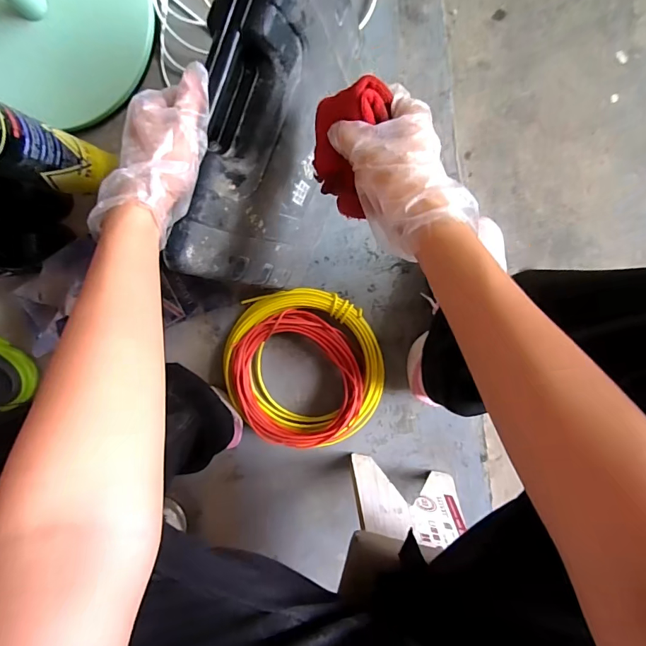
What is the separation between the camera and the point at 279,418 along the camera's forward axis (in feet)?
2.151

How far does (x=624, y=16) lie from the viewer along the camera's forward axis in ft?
2.041

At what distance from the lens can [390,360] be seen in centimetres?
65.9

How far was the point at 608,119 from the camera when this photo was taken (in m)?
0.654

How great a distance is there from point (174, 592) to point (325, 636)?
0.434ft

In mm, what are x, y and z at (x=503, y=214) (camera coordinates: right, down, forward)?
(300, -180, 674)

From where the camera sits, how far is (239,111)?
1.288 ft

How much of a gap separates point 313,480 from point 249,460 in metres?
0.123

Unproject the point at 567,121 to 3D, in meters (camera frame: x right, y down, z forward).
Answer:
(0.392, -0.324, 0.651)

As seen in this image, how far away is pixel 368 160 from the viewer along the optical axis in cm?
30.0

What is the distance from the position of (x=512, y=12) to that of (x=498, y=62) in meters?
0.073

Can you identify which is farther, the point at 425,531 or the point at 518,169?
the point at 518,169

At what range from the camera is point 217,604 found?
288 millimetres

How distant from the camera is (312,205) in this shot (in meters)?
0.514

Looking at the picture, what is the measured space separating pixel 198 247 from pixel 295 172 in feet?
0.478

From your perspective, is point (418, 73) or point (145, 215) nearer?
point (145, 215)

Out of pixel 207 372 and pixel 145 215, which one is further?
pixel 207 372

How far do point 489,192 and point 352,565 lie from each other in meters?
0.586

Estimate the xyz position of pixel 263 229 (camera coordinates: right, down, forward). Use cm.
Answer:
(-6.6, -10.3, 44.6)

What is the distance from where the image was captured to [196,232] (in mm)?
373

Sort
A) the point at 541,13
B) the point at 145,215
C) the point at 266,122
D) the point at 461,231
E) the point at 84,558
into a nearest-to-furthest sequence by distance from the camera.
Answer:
the point at 84,558 < the point at 461,231 < the point at 145,215 < the point at 266,122 < the point at 541,13

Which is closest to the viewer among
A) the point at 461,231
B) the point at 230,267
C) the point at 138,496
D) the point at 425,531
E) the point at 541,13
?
the point at 138,496

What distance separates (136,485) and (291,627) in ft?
0.631
